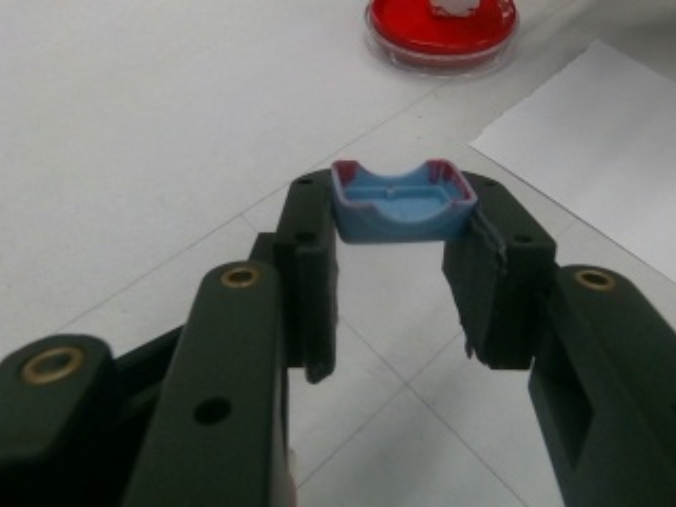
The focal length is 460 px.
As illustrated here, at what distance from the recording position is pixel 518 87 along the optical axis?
0.219 metres

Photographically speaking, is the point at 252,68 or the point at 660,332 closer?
the point at 660,332

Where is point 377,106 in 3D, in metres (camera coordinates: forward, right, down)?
(0.216, 0.019, -0.069)

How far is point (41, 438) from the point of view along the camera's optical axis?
0.049m

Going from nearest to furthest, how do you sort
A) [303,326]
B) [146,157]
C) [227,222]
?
[303,326]
[227,222]
[146,157]

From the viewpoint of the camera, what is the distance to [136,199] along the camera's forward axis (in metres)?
0.191

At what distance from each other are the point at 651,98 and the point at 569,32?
6.2 centimetres

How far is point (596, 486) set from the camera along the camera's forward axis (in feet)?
0.193

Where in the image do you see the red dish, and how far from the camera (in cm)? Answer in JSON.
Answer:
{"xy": [442, 32], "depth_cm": 22.7}

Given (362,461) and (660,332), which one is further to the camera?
(362,461)

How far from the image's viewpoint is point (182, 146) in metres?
0.207

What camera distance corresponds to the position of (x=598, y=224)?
6.74 inches

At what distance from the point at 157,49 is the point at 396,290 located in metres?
0.192

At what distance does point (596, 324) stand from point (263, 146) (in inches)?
6.60

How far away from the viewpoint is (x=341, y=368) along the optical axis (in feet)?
0.480

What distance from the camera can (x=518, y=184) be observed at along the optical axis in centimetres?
18.5

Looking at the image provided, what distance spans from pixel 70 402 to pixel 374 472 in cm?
9.6

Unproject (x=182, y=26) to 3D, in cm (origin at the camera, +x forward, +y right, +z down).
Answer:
(26.3, -8.8, -12.9)
